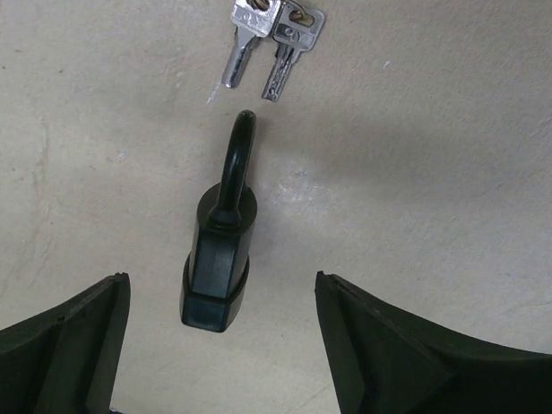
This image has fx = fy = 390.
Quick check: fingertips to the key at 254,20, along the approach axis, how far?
7.9 centimeters.
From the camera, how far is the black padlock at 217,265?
15.3 centimeters.
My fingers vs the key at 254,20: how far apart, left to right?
Right: 1.2 centimeters.
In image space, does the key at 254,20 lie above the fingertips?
Yes.
